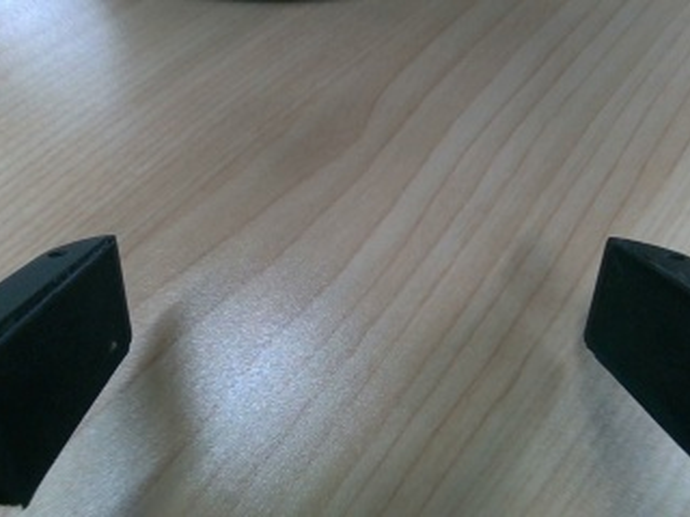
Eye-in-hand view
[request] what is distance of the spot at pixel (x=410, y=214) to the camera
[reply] 11.9 centimeters, roughly.
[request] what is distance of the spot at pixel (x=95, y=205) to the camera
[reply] 11.8 centimeters, roughly.
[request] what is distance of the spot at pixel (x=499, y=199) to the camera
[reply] 12.1 centimeters, roughly.
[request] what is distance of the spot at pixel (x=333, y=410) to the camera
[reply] 9.9 centimeters, roughly.
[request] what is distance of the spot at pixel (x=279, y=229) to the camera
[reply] 11.6 centimeters, roughly.
